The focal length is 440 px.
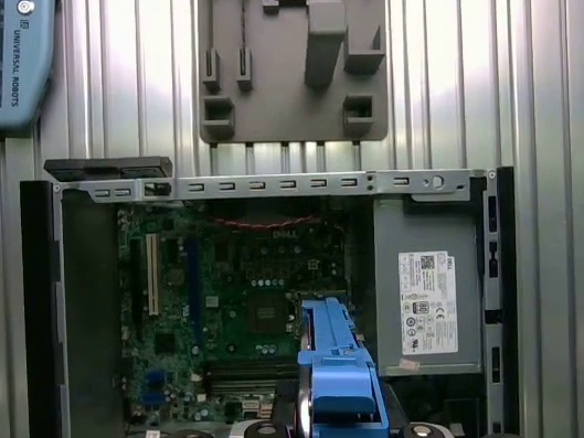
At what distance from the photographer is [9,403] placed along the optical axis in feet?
1.61

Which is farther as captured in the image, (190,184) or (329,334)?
(190,184)

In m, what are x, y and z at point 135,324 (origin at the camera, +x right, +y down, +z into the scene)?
(-0.167, 0.113, 0.464)

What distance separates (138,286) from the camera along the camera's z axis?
466 mm

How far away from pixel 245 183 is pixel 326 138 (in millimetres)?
192

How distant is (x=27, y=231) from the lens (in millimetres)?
316

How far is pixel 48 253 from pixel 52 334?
0.195ft

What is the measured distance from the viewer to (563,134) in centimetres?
48.3

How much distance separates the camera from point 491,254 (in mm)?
315

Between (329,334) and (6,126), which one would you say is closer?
(329,334)

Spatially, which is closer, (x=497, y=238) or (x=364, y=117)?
(x=497, y=238)

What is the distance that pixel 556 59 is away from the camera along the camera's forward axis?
0.49 m

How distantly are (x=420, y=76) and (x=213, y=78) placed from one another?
227 millimetres

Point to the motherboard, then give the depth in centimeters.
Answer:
(230, 294), 46.7 centimeters

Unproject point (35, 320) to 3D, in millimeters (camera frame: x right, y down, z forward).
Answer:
(-185, 74, 315)

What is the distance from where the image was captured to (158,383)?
0.46 meters

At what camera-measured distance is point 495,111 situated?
48.5 centimetres

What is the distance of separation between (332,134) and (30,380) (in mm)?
357

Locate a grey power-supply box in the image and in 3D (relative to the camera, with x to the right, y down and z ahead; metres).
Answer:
(428, 298), at (0.103, 0.060, 0.325)
